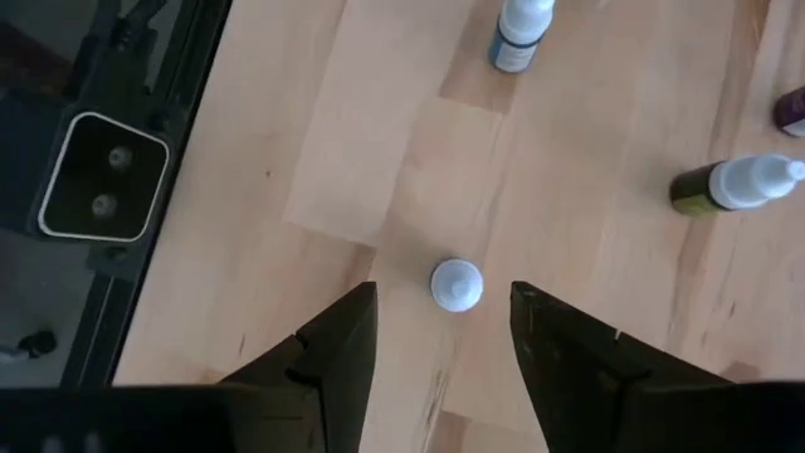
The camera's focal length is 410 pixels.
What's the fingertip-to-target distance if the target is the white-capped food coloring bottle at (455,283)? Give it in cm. The white-capped food coloring bottle at (455,283) sits 2.2 centimeters from the gripper's fingertips.
